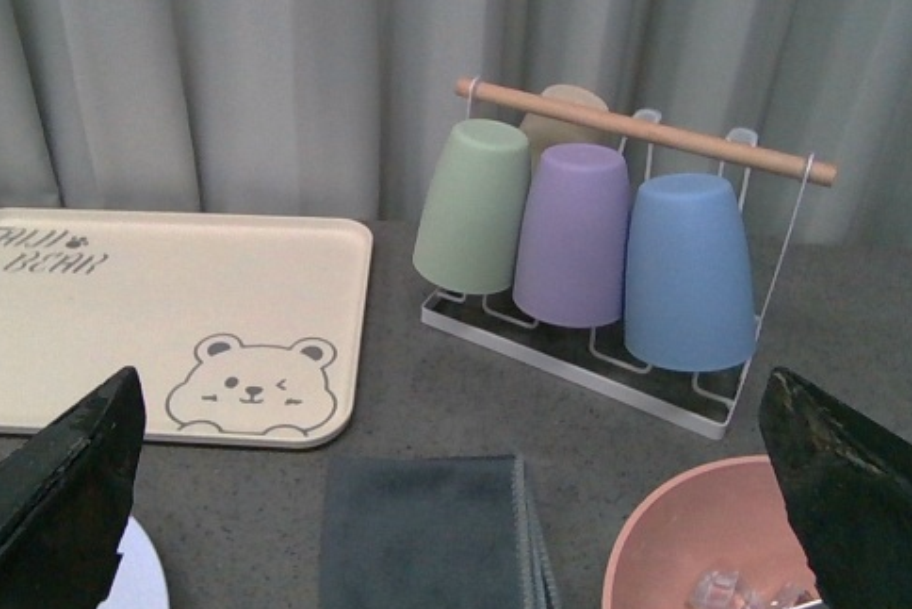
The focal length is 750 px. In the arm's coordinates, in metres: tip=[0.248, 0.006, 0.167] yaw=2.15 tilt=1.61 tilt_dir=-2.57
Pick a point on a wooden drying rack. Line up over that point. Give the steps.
Wooden drying rack: pixel (820, 172)
Spot straight below the gripper: below the image
Gap right in the image ≈ 0.248 m
Gap up in the image ≈ 0.318 m
Image right, in the arm's axes = (cos(yaw), sin(yaw)) = (cos(2.15), sin(2.15)) = (-0.547, 0.837)
Image up, in the arm's axes = (-sin(yaw), cos(yaw)) = (-0.837, -0.547)
Move = gap right × image right + gap up × image up = 0.248 × (-0.547, 0.837) + 0.318 × (-0.837, -0.547) = (-0.402, 0.034) m
Target = tip + move = (0.248, 0.006) + (-0.402, 0.034) = (-0.154, 0.040) m
Distance to move = √((-0.402)² + 0.034²) = 0.403 m
Lined up already (within 0.02 m)? 0.403 ≥ 0.02, so no
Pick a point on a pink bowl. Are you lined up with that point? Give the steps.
Pink bowl: pixel (716, 515)
Spot straight below the gripper: below the image
Gap right in the image ≈ 0.150 m
Gap up in the image ≈ 0.169 m
Image right, in the arm's axes = (cos(yaw), sin(yaw)) = (cos(2.15), sin(2.15)) = (-0.547, 0.837)
Image up, in the arm's axes = (-sin(yaw), cos(yaw)) = (-0.837, -0.547)
Move = gap right × image right + gap up × image up = 0.150 × (-0.547, 0.837) + 0.169 × (-0.837, -0.547) = (-0.224, 0.033) m
Target = tip + move = (0.248, 0.006) + (-0.224, 0.033) = (0.024, 0.039) m
Distance to move = √((-0.224)² + 0.033²) = 0.226 m
Lined up (within 0.02 m)? 0.226 ≥ 0.02, so no
